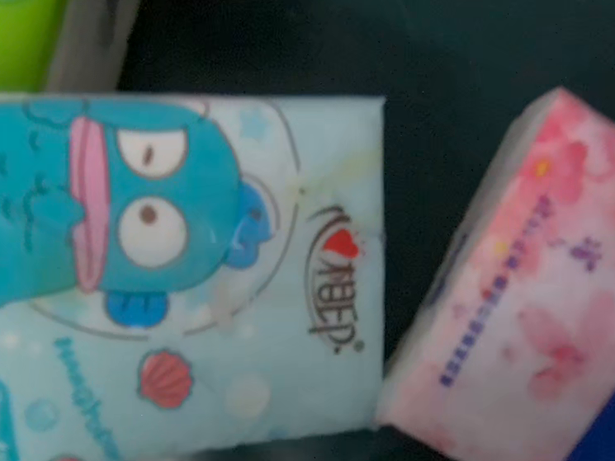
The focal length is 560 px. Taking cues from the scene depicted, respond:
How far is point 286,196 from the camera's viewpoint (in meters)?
0.084

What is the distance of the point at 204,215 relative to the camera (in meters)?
0.080

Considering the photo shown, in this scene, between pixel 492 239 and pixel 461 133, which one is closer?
pixel 492 239

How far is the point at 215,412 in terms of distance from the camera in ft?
0.269

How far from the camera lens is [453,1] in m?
0.121

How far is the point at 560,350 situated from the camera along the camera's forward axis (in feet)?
0.266

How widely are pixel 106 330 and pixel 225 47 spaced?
0.072 meters

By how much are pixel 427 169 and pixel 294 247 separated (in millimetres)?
46

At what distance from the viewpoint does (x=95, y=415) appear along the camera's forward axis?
7.6 centimetres

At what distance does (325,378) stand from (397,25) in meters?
0.071

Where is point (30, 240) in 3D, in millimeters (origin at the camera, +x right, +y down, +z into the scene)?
(-38, 1, 72)

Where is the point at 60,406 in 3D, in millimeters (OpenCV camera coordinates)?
(-35, 24, 74)

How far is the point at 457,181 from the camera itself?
11.9 centimetres

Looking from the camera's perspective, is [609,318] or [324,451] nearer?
[609,318]

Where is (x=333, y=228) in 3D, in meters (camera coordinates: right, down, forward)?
(0.004, 0.000, 0.087)

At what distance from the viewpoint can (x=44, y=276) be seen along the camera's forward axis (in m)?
0.073

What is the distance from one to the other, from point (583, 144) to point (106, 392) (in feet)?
0.247

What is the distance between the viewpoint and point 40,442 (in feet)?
0.241

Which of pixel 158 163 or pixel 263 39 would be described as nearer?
pixel 158 163

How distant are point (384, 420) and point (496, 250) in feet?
0.098
